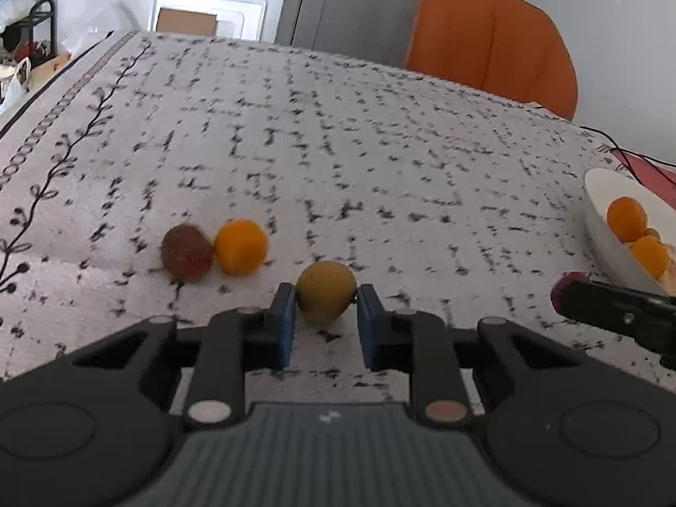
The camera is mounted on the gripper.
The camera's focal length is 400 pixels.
Q1. Poking the yellow-brown round fruit at (325, 285) so it drifts away from the dark red fruit at (186, 251): right or left side, as the camera sees it?
A1. left

Q2. From the camera's angle, does the yellow-brown round fruit at (325, 285) head right if it's pushed away from the dark red fruit at (186, 251)?
A2. yes

